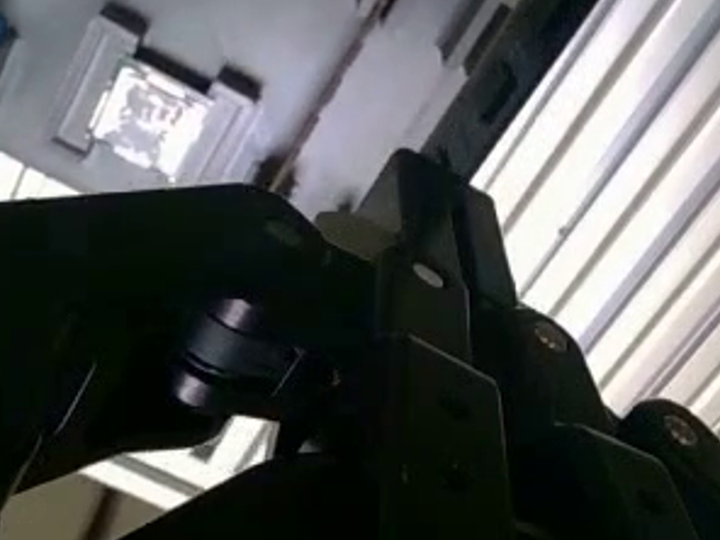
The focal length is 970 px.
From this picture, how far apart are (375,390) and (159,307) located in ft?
0.075

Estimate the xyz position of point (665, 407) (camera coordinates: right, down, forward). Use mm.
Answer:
(38, 17, 118)

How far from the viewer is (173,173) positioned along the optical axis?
36.5cm

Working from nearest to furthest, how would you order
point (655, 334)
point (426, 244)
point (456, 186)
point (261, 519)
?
1. point (261, 519)
2. point (426, 244)
3. point (456, 186)
4. point (655, 334)

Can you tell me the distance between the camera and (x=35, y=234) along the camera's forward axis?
0.092 m

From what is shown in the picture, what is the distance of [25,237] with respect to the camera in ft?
0.299

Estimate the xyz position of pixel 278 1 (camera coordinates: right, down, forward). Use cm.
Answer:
(-2.9, -9.6, 34.1)

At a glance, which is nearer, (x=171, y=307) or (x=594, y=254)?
(x=171, y=307)

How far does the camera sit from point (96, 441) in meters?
0.097

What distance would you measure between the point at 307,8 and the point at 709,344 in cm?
22.0

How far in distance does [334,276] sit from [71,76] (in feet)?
0.878

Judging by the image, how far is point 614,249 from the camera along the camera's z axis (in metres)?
0.390

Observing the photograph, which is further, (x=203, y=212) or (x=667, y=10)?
(x=667, y=10)

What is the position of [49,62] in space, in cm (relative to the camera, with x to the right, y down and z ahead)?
(-11.4, -7.6, 35.5)

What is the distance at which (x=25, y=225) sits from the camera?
9.3 cm

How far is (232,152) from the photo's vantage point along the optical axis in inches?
14.42

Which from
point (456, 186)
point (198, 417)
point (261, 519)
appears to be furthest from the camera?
point (456, 186)

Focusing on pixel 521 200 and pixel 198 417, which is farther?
pixel 521 200

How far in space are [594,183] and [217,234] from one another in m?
0.294

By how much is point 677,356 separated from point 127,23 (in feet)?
0.863

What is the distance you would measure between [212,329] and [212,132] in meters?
0.264

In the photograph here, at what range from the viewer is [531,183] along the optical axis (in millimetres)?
378

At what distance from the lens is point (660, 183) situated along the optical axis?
0.376m
